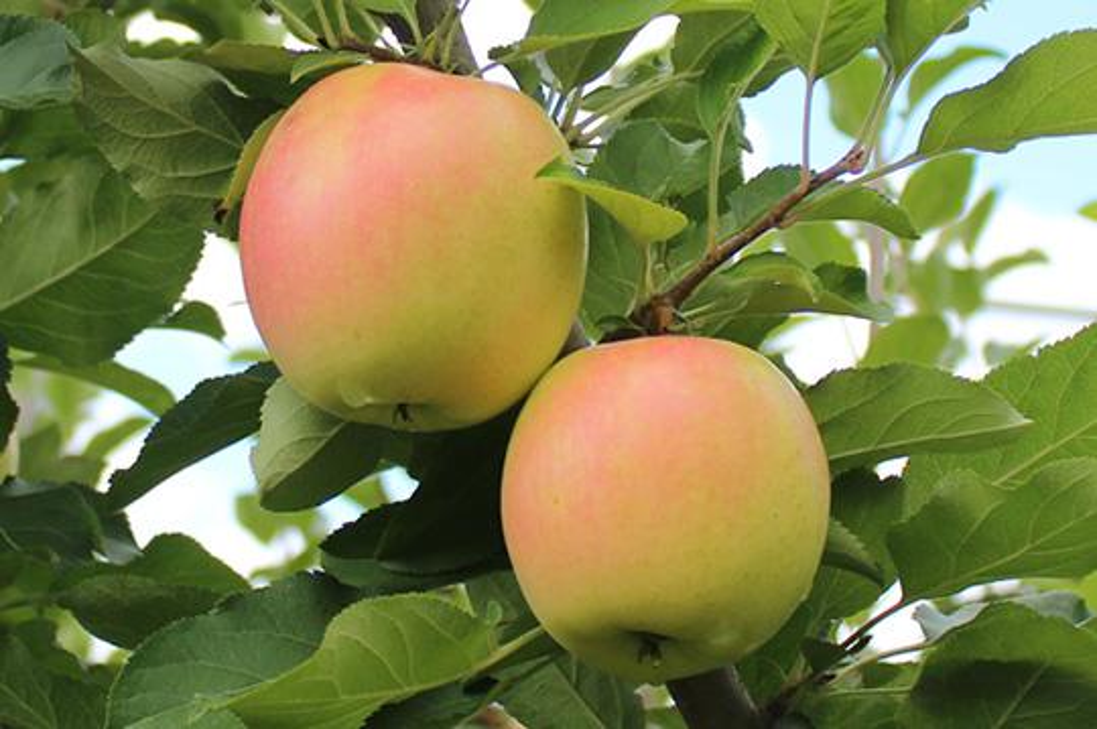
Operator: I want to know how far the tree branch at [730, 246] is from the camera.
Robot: Around 59.6 centimetres
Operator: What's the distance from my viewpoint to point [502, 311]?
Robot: Around 57.0 centimetres
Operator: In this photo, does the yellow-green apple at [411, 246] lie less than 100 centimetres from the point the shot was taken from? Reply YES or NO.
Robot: YES
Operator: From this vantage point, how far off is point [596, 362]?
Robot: Around 57.8 centimetres
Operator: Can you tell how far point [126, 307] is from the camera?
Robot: Around 77.6 centimetres
